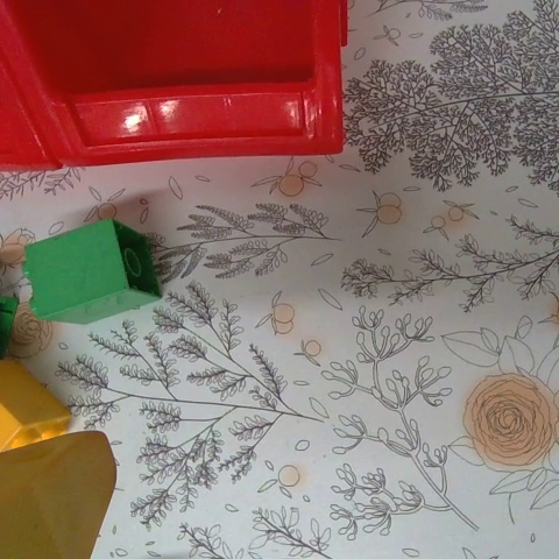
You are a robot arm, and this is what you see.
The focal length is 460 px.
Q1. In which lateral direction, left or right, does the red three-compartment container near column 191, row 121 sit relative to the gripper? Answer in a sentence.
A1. Relative to the end effector, the red three-compartment container falls on the left.

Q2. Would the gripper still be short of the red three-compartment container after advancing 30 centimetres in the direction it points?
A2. No.

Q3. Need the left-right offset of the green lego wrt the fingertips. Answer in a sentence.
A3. The lateral move that lines the hand up with the green lego is 9.8 centimetres to the left.

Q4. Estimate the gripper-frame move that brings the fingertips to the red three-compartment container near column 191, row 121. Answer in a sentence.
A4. In the gripper's own frame, the offset from the fingertips to the red three-compartment container near column 191, row 121 is 5.7 centimetres to the left, 5.2 centimetres up and 12.0 centimetres forward.

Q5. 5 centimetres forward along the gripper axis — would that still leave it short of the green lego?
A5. Yes.

